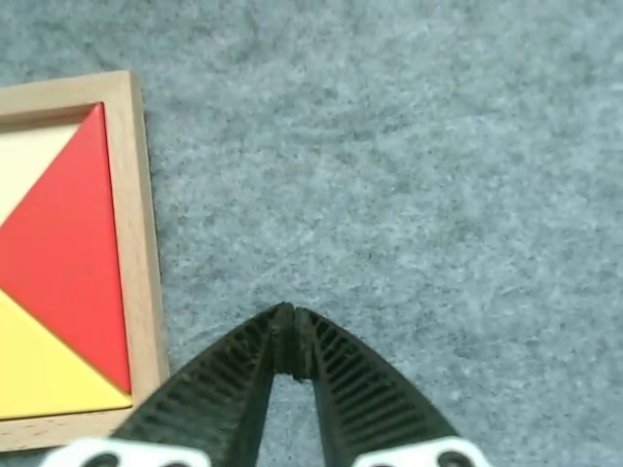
* **estimated depth of pixel (501,215):** 147 mm
* **estimated depth of pixel (389,263):** 148 mm
* **pixel (50,397) range from camera:** 140 mm
* **depth to pixel (27,204):** 146 mm
* **distance from camera to pixel (604,430):** 142 mm
* **pixel (416,330) observed depth:** 146 mm
* **depth to pixel (253,58):** 156 mm
